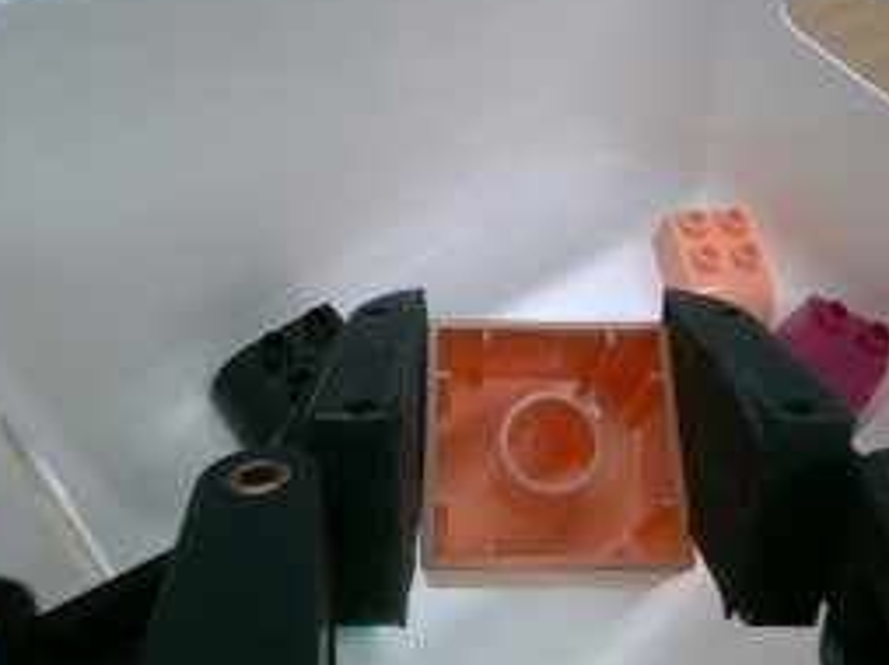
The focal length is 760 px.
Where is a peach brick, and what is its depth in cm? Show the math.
Pixel: (719, 253)
Edge pixels: (659, 266), (764, 266)
Size in the image = 764 - 659 = 105 px
Actual size ≈ 3.7 cm
Distance = focal length × actual size / size in the image = 760 × 3.7 / 105 = 26.8 cm
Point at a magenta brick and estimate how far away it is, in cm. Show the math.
Pixel: (834, 351)
Edge pixels: (802, 303), (881, 382)
Size in the image = √((881 - 802)² + (382 - 303)²) = 112 px
Actual size ≈ 3.7 cm
Distance = focal length × actual size / size in the image = 760 × 3.7 / 112 = 25.1 cm
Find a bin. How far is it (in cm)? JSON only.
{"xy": [162, 117], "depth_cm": 17.4}
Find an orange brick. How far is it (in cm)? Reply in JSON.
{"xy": [554, 449], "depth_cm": 10.4}
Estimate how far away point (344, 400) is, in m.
0.078
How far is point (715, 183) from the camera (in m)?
0.308
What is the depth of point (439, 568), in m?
0.088
